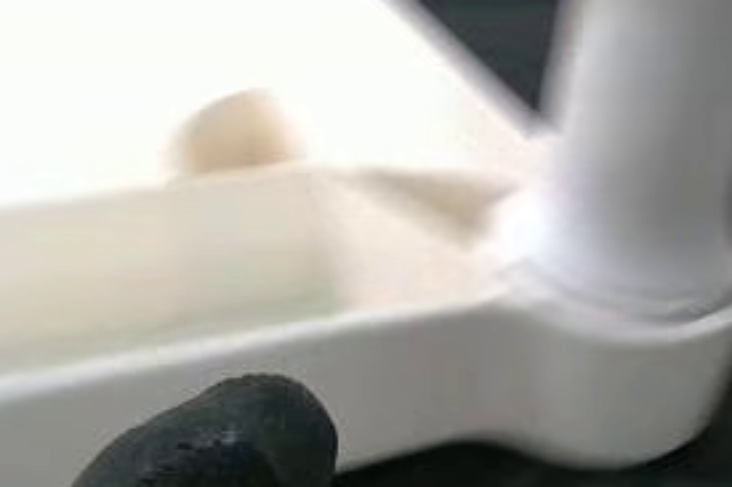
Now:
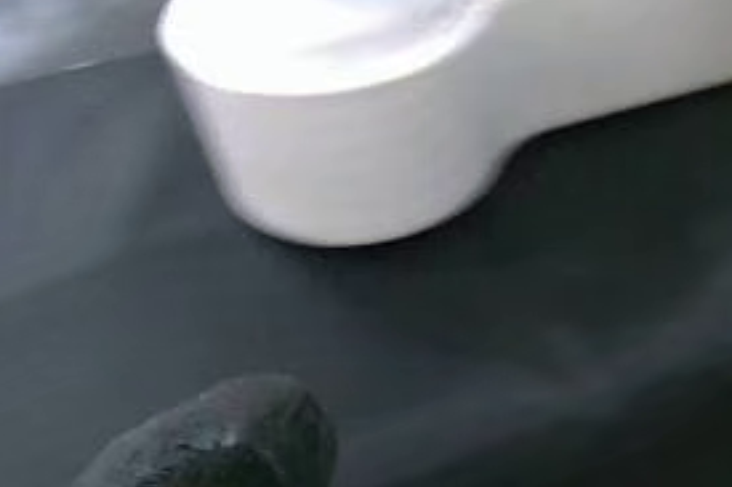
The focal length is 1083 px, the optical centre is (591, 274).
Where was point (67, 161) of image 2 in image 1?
out of view
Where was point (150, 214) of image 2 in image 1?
out of view
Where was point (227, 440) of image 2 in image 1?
on the gripper
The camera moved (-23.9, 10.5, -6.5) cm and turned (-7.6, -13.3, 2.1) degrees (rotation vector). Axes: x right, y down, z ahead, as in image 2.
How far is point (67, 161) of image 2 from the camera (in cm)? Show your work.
In image 1: out of view, so can't triangulate
Depth ~ 22.9 cm
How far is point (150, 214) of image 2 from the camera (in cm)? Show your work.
In image 1: out of view, so can't triangulate
Depth ~ 21.8 cm
